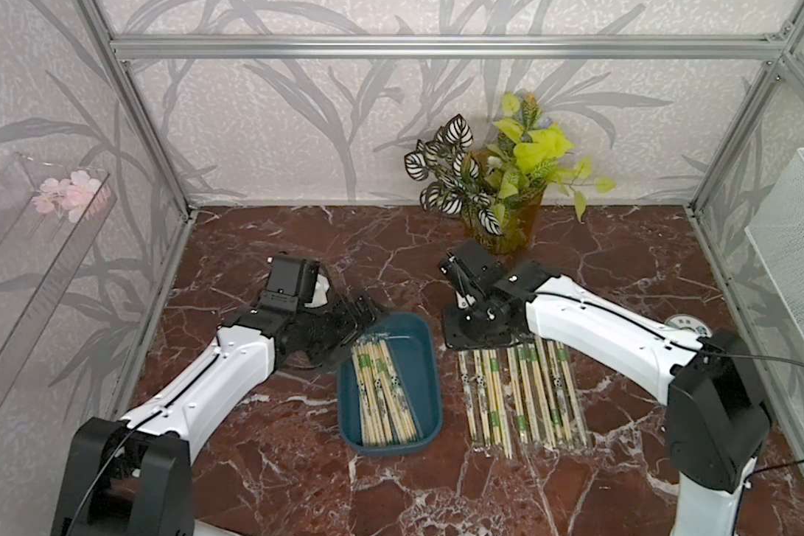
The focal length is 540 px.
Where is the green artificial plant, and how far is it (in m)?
(522, 155), 0.979 m
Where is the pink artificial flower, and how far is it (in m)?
(70, 197), 0.777 m
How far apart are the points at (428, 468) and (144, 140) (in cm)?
83.0
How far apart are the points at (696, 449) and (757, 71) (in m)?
0.830
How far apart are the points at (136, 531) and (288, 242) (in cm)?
77.9
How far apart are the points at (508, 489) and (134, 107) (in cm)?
95.5
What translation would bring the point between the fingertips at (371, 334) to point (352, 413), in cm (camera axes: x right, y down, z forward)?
-3.4, 14.0, 3.9
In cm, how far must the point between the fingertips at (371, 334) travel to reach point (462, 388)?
19.8
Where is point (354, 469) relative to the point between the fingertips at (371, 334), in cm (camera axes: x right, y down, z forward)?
-2.5, 21.2, -1.2
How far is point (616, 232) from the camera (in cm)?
118.8
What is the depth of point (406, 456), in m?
0.877
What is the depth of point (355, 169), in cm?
120.5
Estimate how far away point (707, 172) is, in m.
1.196
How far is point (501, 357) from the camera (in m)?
0.985
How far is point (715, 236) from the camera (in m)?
1.228
